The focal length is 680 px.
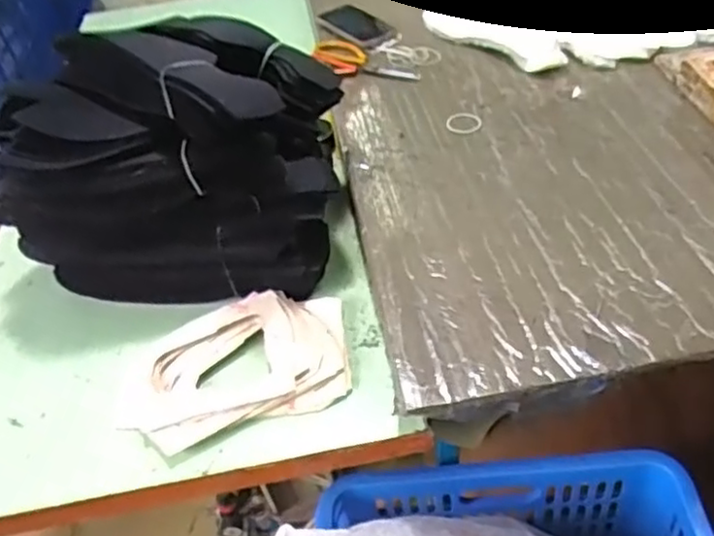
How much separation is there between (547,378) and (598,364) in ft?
0.164

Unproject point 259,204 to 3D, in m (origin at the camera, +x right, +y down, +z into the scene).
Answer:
(-0.103, -0.068, 0.732)

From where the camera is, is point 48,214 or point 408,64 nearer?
point 48,214

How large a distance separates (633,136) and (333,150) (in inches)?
16.16

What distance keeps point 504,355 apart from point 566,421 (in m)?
0.635

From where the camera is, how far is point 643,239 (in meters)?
0.743

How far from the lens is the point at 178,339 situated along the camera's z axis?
29.92 inches

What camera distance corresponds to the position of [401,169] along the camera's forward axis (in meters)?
0.871

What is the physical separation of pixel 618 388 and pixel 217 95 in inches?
35.14

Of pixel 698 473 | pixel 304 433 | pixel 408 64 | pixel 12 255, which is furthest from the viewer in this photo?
pixel 698 473

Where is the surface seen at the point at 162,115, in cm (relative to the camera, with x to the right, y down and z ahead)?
(-19.3, -15.2, 69.0)

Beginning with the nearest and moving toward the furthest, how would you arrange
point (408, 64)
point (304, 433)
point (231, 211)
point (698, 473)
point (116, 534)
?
point (304, 433)
point (231, 211)
point (408, 64)
point (698, 473)
point (116, 534)

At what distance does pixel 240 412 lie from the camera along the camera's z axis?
0.686m

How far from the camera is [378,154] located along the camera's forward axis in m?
0.895

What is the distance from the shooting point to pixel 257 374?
717 mm

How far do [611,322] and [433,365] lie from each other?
184 millimetres

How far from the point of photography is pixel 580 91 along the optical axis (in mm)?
963

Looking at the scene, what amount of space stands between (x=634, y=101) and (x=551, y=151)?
0.582ft

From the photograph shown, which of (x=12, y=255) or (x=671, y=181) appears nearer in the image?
(x=671, y=181)

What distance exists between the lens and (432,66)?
1054 millimetres

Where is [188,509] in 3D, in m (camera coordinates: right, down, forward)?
(-0.336, 0.482, 1.383)

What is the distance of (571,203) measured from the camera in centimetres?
79.7

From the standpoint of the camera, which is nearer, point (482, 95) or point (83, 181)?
point (83, 181)
